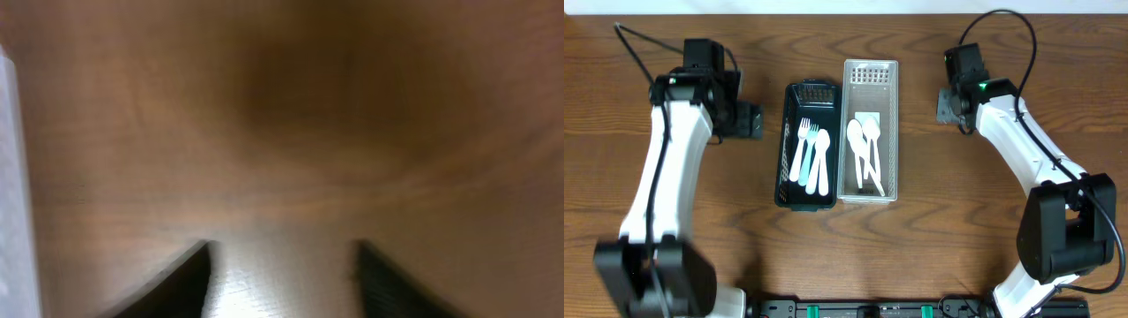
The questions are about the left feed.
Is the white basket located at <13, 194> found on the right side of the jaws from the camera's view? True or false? False.
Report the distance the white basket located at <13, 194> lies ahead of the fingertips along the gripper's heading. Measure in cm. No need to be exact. Still 7 cm.
